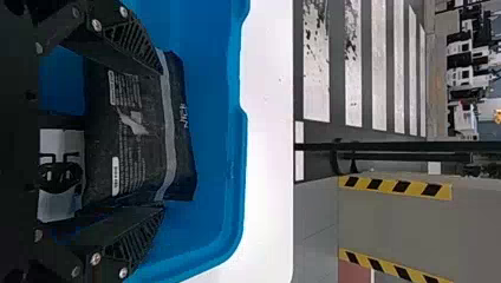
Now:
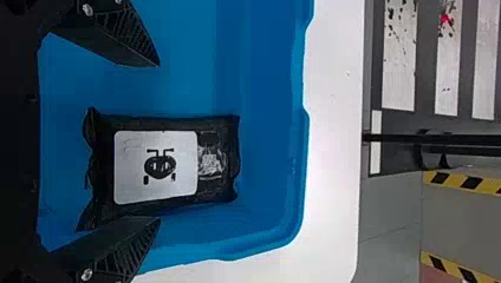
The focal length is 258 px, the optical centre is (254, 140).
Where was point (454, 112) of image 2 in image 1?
[359, 124]
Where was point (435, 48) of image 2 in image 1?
[343, 69]
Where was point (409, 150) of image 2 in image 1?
[327, 157]
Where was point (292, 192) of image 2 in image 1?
[231, 198]
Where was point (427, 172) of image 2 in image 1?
[341, 177]
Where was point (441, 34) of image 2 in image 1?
[347, 57]
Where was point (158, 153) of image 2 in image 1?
[60, 159]
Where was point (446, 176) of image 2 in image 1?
[356, 179]
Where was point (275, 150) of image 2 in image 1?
[211, 152]
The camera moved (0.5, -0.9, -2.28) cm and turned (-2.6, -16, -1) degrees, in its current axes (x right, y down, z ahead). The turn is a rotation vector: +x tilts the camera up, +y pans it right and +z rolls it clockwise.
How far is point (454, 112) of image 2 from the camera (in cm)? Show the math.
Same point in image 1: (359, 124)
Lens distortion: small
With the camera's turn undone = (359, 124) rotated by (2.6, 16, 1) degrees = (458, 111)
Shift in x = 458 - 454 = 4 px, too small to triangulate
Depth: about 225.0 cm
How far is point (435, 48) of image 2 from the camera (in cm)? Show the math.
Same point in image 1: (343, 69)
Lens distortion: small
With the camera's turn undone = (343, 69) rotated by (2.6, 16, 1) degrees = (439, 46)
Shift in x = 439 - 435 = 4 px, too small to triangulate
Depth: about 203.4 cm
